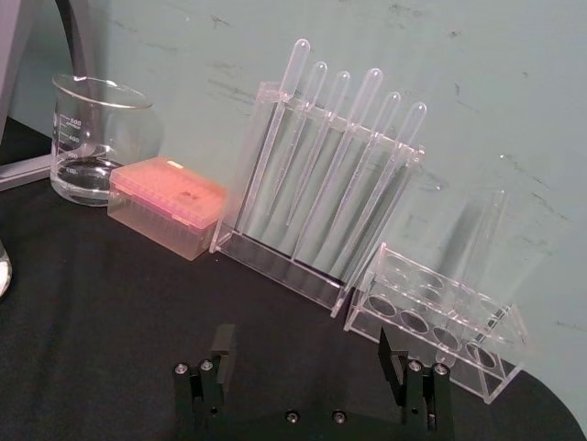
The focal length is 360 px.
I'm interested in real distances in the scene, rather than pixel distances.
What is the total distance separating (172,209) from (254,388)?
0.19 metres

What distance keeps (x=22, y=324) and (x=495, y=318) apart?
17.22 inches

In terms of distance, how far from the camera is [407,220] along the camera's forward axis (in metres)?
0.39

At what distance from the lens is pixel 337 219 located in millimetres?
414

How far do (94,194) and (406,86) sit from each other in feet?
1.12

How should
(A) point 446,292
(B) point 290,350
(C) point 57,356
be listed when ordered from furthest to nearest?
(A) point 446,292, (B) point 290,350, (C) point 57,356

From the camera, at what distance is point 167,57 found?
411mm

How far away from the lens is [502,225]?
1.201 feet

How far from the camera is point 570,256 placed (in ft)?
1.17

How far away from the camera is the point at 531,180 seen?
0.34 meters

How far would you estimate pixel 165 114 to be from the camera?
43.6cm

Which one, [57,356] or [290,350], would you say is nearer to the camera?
[57,356]

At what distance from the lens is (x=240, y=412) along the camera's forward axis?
0.827 ft

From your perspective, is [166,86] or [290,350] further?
[166,86]

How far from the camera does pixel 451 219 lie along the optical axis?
1.245ft

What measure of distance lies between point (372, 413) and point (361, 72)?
0.31 meters

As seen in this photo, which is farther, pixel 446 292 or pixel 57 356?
pixel 446 292

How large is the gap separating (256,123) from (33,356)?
0.29 m

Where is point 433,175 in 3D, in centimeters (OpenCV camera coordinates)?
(14.6, -4.7, 36.9)

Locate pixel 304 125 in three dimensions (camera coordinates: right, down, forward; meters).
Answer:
(0.015, -0.102, 0.386)

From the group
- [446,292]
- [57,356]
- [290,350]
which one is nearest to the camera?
[57,356]

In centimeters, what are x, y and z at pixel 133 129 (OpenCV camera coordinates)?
(-16.6, -9.6, 37.8)

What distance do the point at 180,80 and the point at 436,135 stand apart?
289 millimetres
